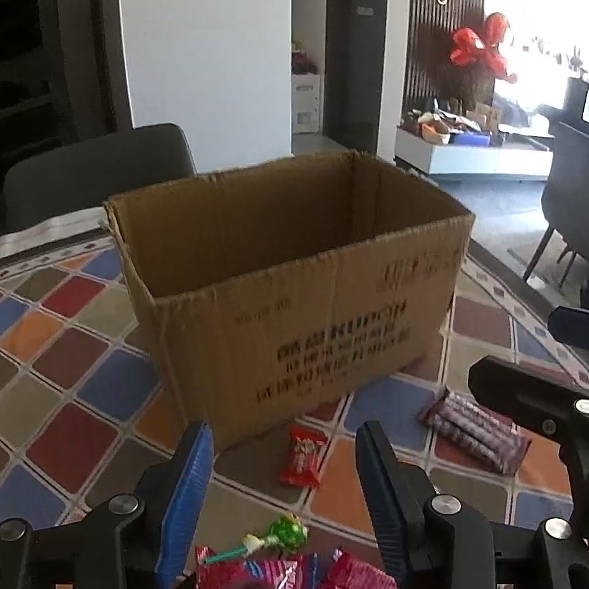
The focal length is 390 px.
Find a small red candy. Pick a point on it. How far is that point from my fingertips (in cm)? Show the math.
Where the fingertips would meet: pixel (282, 433), depth ≈ 13.1 cm
Small red candy: pixel (303, 457), depth ≈ 26.5 cm
Forward = object depth - fingertip depth = 26.5 - 13.1 = 13.4 cm
Right of the fingertips ≈ 1.4 cm
Down from the fingertips ≈ 5.4 cm
Distance = sqrt(forward^2 + right^2 + down^2) = sqrt(13.4^2 + 1.4^2 + 5.4^2) = 14.5 cm
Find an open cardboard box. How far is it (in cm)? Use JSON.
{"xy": [289, 281], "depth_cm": 19.9}
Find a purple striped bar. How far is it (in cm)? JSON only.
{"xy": [474, 434], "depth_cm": 27.8}
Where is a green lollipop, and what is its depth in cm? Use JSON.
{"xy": [283, 536], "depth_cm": 21.5}
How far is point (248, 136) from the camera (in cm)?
135.7
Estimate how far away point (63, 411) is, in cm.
30.5
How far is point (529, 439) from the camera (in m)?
0.271
